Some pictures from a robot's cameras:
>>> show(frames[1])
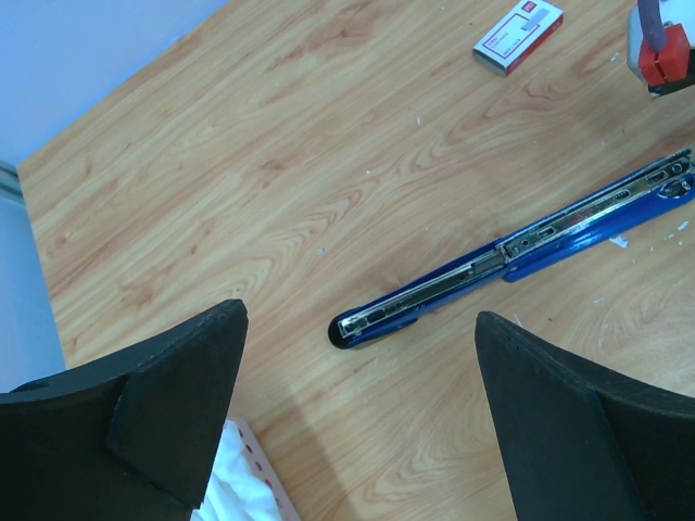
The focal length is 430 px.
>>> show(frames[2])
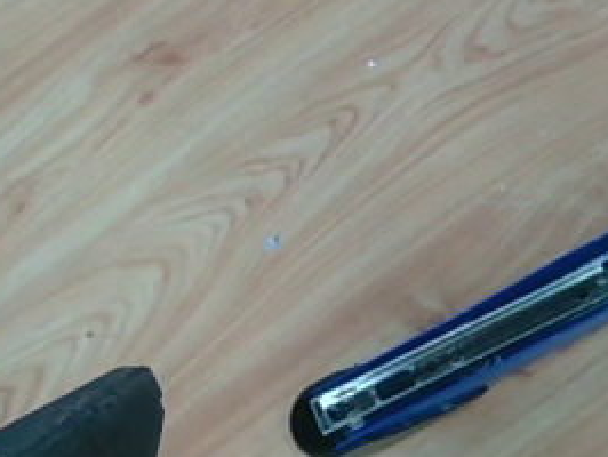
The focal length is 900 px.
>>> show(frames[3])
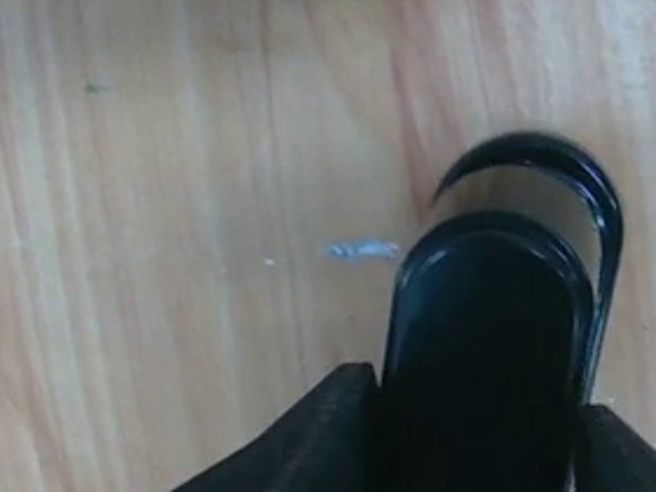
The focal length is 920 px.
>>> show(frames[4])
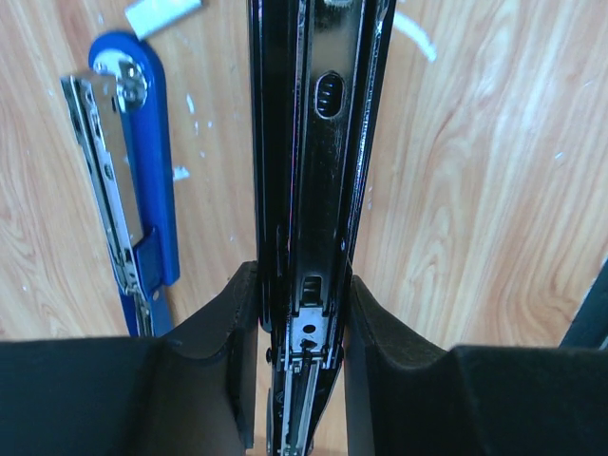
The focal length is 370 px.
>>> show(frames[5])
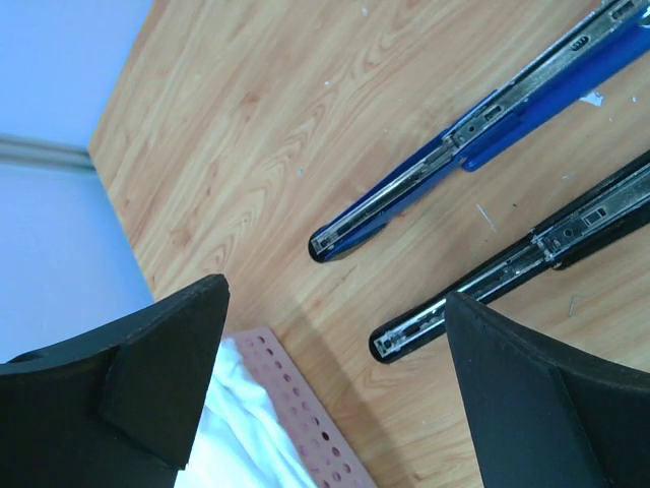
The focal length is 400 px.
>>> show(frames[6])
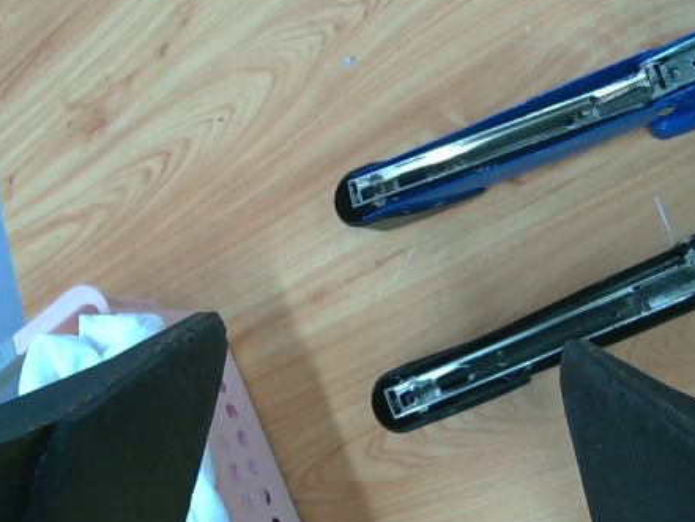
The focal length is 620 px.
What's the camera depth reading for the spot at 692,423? 0.090 m.
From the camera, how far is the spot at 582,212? 0.259 m.
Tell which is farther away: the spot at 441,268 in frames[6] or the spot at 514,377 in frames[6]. The spot at 441,268 in frames[6].
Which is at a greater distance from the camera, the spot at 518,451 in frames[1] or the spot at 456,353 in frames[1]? The spot at 456,353 in frames[1].
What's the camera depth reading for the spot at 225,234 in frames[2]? 0.369 m.
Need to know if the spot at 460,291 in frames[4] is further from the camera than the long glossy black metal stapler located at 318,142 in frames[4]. Yes.
